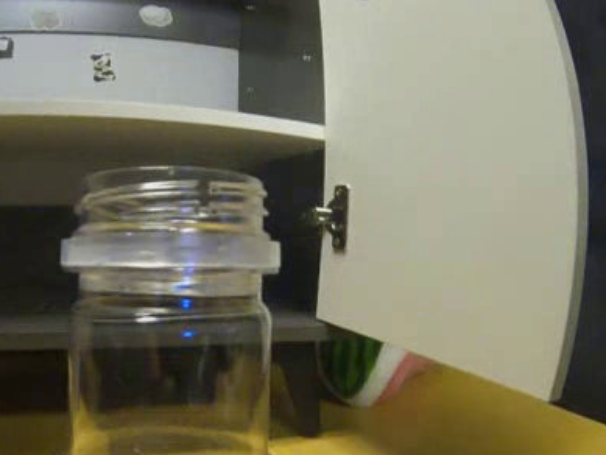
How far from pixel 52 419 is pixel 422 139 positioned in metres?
0.433

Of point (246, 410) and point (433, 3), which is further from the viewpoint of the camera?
point (433, 3)

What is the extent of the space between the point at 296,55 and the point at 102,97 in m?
0.264

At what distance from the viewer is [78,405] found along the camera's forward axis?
0.082 metres

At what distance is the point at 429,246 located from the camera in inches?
13.24

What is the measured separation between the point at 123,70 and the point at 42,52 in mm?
114

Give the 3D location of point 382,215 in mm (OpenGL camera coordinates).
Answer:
(61, 12, -382)

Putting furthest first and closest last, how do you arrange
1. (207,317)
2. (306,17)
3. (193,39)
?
(193,39) > (306,17) > (207,317)

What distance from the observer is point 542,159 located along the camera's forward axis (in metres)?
0.260

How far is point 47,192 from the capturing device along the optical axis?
0.548 metres

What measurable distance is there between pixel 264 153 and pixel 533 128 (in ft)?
1.030

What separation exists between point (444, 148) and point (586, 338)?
2.359ft

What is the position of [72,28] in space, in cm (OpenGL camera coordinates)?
(-28.4, 32.7, -58.6)

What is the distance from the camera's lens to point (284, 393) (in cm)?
49.5

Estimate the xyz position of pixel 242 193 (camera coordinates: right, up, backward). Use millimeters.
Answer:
(-11, 7, -95)

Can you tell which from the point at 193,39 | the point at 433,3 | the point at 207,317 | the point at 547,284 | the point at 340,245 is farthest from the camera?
the point at 193,39

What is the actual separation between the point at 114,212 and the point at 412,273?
0.941ft

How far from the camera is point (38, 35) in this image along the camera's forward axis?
22.13 inches

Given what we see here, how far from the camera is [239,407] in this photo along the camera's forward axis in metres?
0.088

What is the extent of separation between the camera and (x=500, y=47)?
0.282 metres

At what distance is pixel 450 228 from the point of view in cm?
32.0

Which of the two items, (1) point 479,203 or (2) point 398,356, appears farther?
(2) point 398,356
